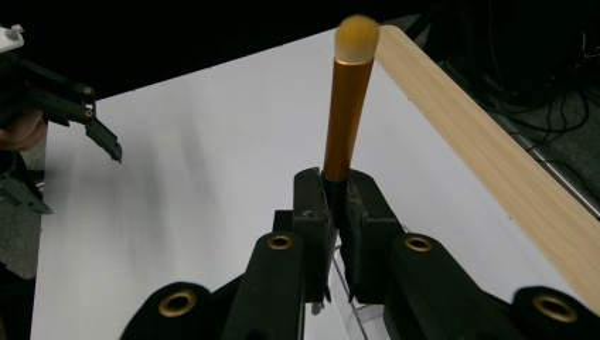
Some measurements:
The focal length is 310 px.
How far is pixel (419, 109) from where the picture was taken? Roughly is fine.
around 0.4 metres
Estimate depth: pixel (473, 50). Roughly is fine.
around 1.2 metres
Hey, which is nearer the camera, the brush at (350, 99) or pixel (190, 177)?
the brush at (350, 99)
